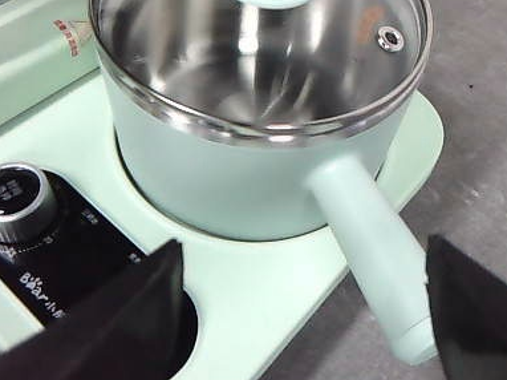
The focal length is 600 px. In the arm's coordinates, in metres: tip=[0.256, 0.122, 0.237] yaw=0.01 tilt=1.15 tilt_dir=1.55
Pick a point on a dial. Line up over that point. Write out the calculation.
Dial: pixel (12, 195)
Where the gripper would land: below the picture
Gap right in the picture ≈ -0.124 m
Gap up in the picture ≈ 0.100 m
Picture right, in the arm's axes = (cos(yaw), sin(yaw)) = (cos(0.01), sin(0.01)) = (1.000, 0.010)
Picture up, in the arm's axes = (-sin(yaw), cos(yaw)) = (-0.010, 1.000)
Move = gap right × picture right + gap up × picture up = -0.124 × (1.000, 0.010) + 0.100 × (-0.010, 1.000) = (-0.125, 0.099) m
Goal = tip + move = (0.256, 0.122) + (-0.125, 0.099) = (0.131, 0.221) m
Distance to move = √((-0.125)² + 0.099²) = 0.159 m
Lined up before the move (within 0.02 m)? 0.159 ≥ 0.02, so no
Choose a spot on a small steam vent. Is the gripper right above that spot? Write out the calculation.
Small steam vent: pixel (388, 37)
Where the gripper would land: below the picture
Gap right in the picture ≈ 0.040 m
Gap up in the picture ≈ 0.148 m
Picture right, in the arm's axes = (cos(yaw), sin(yaw)) = (cos(0.01), sin(0.01)) = (1.000, 0.010)
Picture up, in the arm's axes = (-sin(yaw), cos(yaw)) = (-0.010, 1.000)
Move = gap right × picture right + gap up × picture up = 0.040 × (1.000, 0.010) + 0.148 × (-0.010, 1.000) = (0.039, 0.148) m
Goal = tip + move = (0.256, 0.122) + (0.039, 0.148) = (0.295, 0.270) m
Distance to move = √(0.039² + 0.148²) = 0.153 m
Lined up (within 0.02 m)? 0.153 ≥ 0.02, so no
